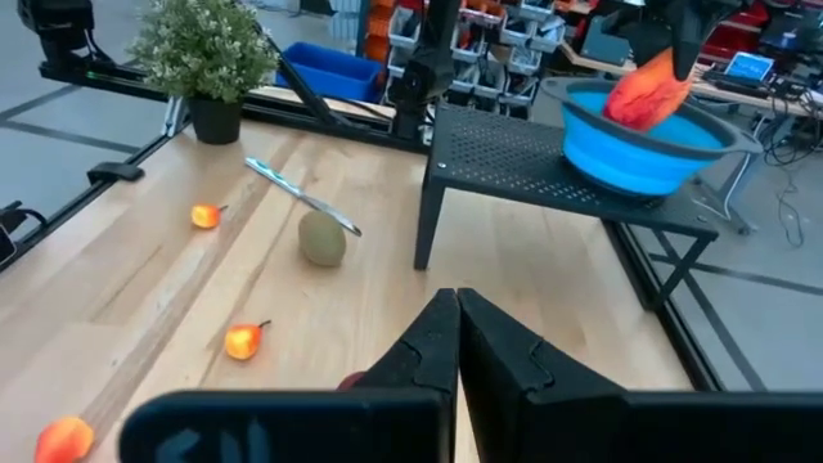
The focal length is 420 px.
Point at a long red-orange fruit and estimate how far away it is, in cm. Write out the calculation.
Location: (647, 95)
Edges: (630, 72), (664, 117)
Span in pixels = √((664 - 630)² + (117 - 72)²) = 56 px
True span ≈ 6.1 cm
Distance from the camera = focal length × true span / span in pixels = 420 × 6.1 / 56 = 45.8 cm
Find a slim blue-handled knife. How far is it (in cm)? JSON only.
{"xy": [261, 167], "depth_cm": 61.5}
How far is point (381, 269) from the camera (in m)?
0.50
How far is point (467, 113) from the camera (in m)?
0.58
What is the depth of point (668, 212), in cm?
45.6
